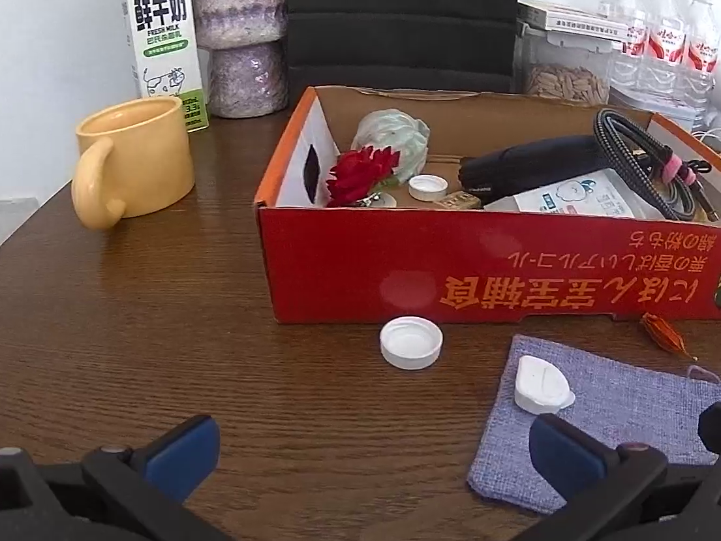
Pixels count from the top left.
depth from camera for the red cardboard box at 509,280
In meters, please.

0.235 m

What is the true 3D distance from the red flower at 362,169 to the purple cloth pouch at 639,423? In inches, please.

9.0 in

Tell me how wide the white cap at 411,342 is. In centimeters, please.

3.0 cm

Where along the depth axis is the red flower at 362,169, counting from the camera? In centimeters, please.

31.5 cm

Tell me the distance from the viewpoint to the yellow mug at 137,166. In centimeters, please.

33.3 cm

